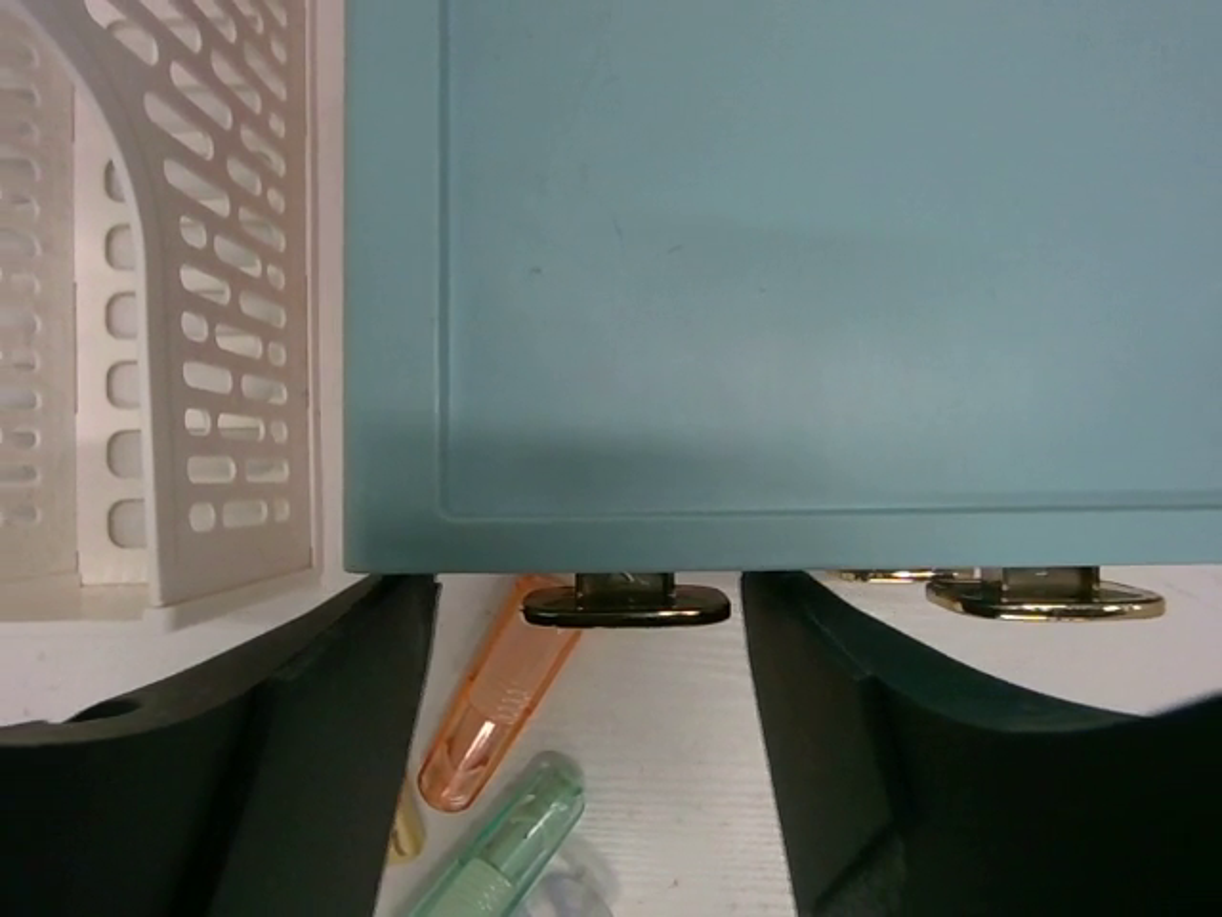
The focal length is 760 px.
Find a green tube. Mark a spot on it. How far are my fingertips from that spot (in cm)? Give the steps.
Where the fingertips would meet: at (588, 561), depth ≈ 14.9 cm
Green tube: at (489, 877), depth ≈ 24.3 cm
Ahead = object depth − fingertip depth = 24.3 − 14.9 = 9.4 cm
Right of the fingertips ≈ -3.5 cm
Down from the fingertips ≈ 11.5 cm
Straight-line distance = √(ahead² + right² + down²) = √(9.4² + (-3.5)² + 11.5²) = 15.3 cm
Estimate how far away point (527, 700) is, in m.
0.244
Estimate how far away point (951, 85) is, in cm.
11.3
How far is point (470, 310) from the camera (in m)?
0.111
